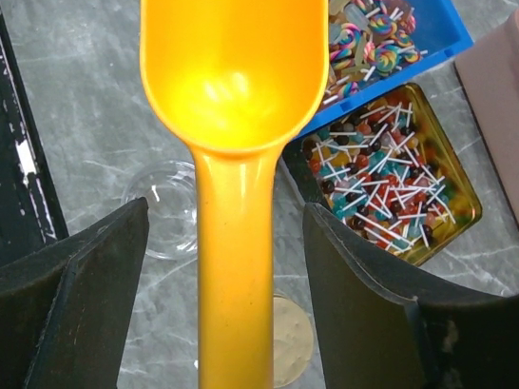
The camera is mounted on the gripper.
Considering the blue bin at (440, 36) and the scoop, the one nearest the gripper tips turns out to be the scoop.
